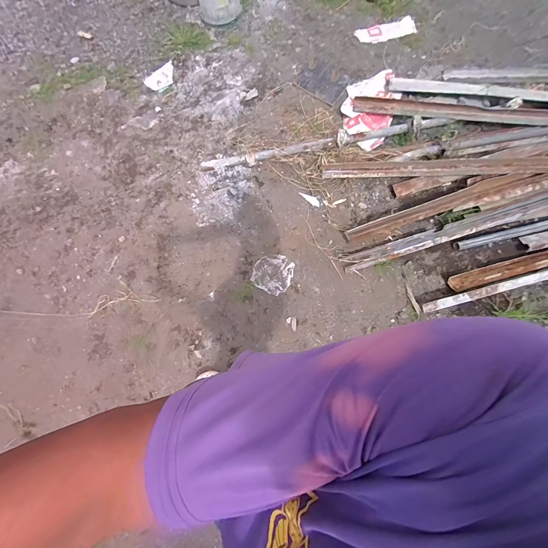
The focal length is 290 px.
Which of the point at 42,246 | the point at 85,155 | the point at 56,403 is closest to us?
the point at 56,403

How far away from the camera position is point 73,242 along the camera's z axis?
1591mm

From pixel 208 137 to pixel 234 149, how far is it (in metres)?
0.193

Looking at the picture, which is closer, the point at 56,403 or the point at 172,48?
the point at 56,403

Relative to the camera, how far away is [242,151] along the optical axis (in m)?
1.689

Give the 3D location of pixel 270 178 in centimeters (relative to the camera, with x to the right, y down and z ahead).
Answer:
(-1.9, -54.6, 167.2)

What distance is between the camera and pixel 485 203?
1.569 metres

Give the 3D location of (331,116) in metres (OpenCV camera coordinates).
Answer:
(0.359, -0.978, 1.813)

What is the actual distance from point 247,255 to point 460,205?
1184 mm

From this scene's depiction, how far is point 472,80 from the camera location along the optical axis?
6.181 feet

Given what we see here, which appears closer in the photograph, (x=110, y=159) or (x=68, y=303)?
(x=68, y=303)

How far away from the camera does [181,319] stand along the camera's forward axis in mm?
1460

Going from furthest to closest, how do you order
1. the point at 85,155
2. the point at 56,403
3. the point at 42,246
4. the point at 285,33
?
the point at 285,33 → the point at 85,155 → the point at 42,246 → the point at 56,403

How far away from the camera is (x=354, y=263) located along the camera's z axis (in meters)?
1.533

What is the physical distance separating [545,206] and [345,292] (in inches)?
46.66

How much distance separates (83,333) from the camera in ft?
4.780

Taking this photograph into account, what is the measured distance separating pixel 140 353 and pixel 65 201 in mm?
994

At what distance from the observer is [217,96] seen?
1.853m

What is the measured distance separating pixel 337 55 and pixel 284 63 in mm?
359

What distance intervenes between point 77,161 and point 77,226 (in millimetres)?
453

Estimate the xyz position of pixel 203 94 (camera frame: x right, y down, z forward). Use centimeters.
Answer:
(-45.2, -115.1, 187.8)

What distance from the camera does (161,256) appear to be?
1536 mm

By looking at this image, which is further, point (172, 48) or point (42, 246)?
point (172, 48)
